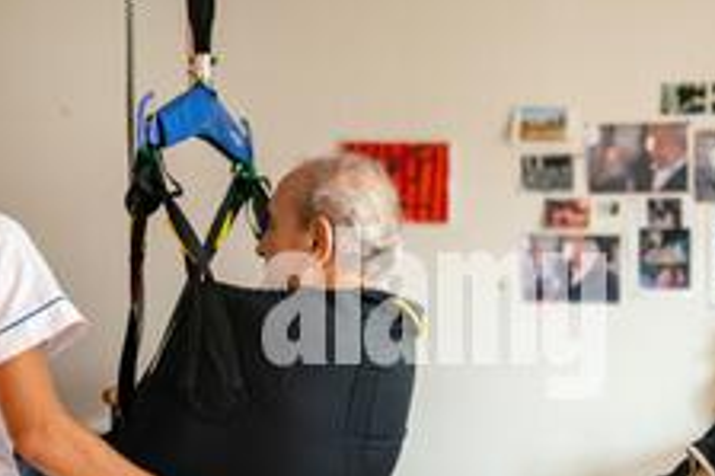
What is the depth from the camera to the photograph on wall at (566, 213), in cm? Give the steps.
Edge pixels: (541, 213), (591, 213)
Real size parallel to the image plane ≈ 14.3 cm
Size in pixels = 591 - 541 = 50 px
Focal length ≈ 1210 px
Depth = focal length · real size / size in pixels = 1210 · 14.3 / 50 = 346.1 cm
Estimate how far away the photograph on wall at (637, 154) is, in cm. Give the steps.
Edge pixels: (586, 159), (689, 160)
Real size parallel to the image plane ≈ 29.2 cm
Size in pixels = √((689 - 586)² + (160 - 159)²) = 103 px
Depth = focal length · real size / size in pixels = 1210 · 29.2 / 103 = 343.0 cm
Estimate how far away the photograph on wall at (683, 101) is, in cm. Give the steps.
Edge pixels: (659, 99), (708, 99)
Real size parallel to the image plane ≈ 13.6 cm
Size in pixels = 708 - 659 = 49 px
Depth = focal length · real size / size in pixels = 1210 · 13.6 / 49 = 335.8 cm
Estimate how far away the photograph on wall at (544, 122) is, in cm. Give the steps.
Edge pixels: (513, 124), (568, 124)
Real size parallel to the image plane ≈ 15.8 cm
Size in pixels = 568 - 513 = 55 px
Depth = focal length · real size / size in pixels = 1210 · 15.8 / 55 = 347.6 cm
